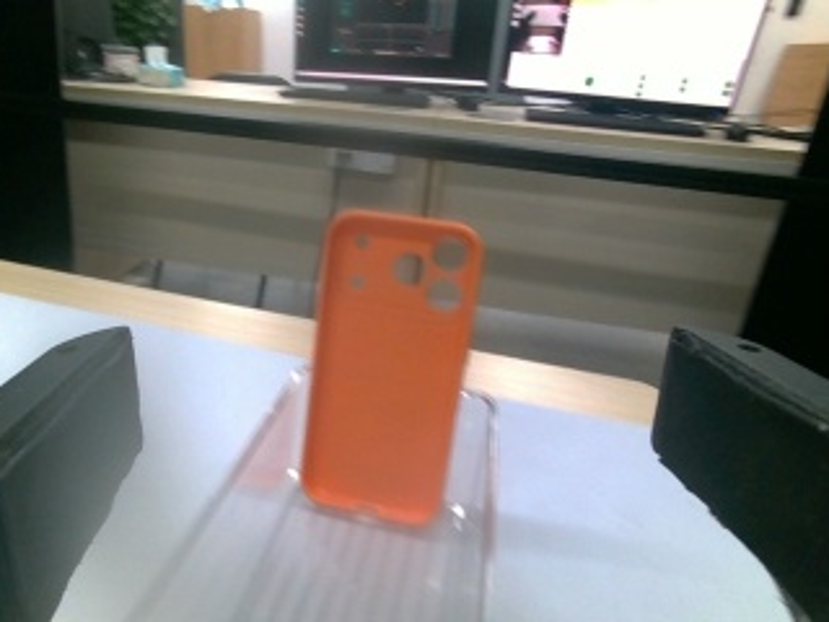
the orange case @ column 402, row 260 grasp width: 7 centimetres
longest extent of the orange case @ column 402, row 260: 15 centimetres
